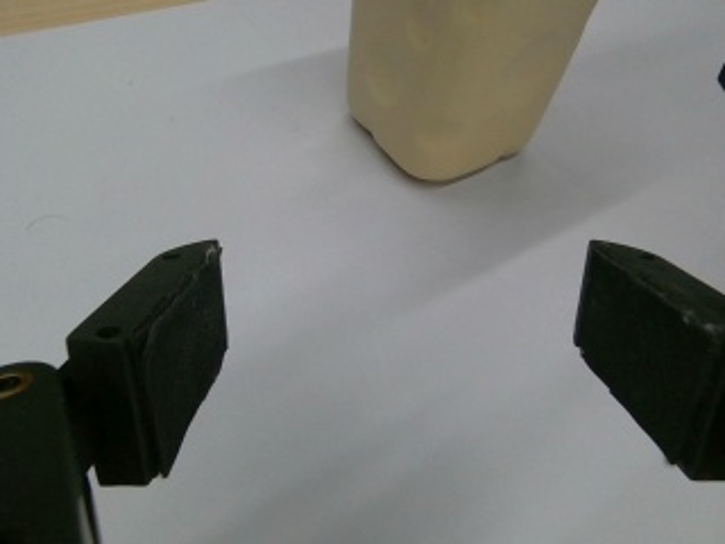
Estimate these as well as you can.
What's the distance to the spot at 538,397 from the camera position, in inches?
It's about 7.4 inches away.
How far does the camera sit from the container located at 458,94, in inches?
Somewhere near 7.9 inches.
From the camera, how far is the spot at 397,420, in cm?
The depth is 17.7 centimetres.
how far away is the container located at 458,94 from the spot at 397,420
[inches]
5.2 inches
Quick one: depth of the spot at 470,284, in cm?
Around 21.6 centimetres.
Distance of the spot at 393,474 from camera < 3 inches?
no
